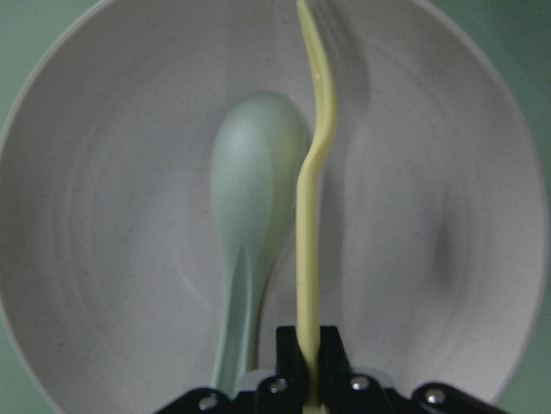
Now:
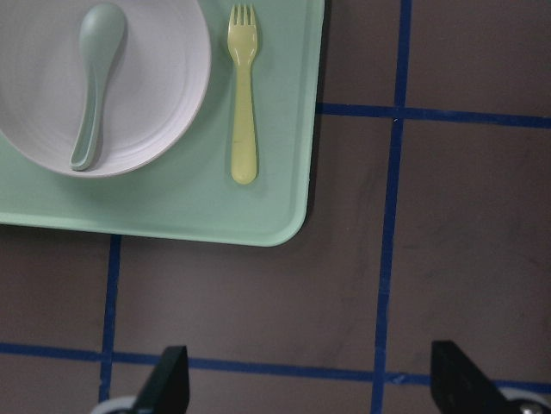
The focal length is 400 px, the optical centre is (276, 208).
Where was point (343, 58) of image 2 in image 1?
out of view
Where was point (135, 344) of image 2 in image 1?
out of view
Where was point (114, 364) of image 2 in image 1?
out of view
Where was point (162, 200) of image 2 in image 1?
out of view
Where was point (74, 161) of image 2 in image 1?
out of view
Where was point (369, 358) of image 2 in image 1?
out of view
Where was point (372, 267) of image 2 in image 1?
out of view
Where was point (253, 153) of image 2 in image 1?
out of view
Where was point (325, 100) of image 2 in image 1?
out of view
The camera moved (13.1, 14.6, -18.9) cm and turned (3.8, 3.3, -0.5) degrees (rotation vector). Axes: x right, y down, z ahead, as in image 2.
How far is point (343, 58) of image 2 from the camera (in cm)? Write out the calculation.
Same point in image 1: out of view, so can't triangulate
Depth ≈ 35.0 cm
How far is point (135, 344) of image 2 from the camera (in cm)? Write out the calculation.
Same point in image 1: out of view, so can't triangulate
Depth ≈ 35.6 cm
